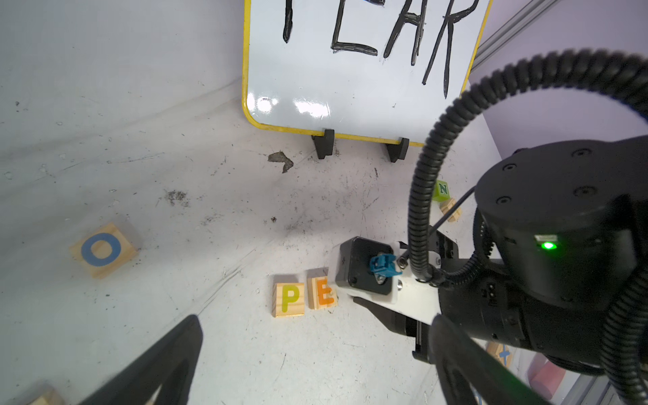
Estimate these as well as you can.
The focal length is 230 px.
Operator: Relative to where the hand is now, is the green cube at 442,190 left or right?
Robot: right
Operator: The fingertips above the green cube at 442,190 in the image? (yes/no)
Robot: no
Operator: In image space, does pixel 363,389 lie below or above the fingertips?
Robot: below
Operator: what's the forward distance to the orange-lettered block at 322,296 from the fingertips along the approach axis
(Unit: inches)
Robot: 4.4 in
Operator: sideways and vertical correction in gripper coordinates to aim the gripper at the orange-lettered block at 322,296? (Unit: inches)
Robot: 0.2 in right and 4.3 in down
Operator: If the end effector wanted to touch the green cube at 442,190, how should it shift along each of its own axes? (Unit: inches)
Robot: 8.3 in right, 2.9 in down and 11.4 in forward
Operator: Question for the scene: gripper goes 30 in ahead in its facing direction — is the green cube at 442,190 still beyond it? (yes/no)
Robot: no
